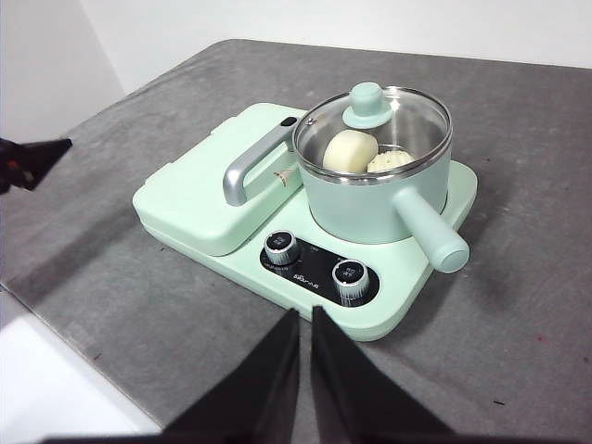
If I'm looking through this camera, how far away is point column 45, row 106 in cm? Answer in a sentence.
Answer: I'd say 143.6 centimeters.
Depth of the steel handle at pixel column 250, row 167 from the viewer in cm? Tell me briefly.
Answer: Somewhere near 45.1 centimeters.
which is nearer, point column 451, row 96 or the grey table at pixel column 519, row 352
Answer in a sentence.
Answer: The closer one is the grey table at pixel column 519, row 352.
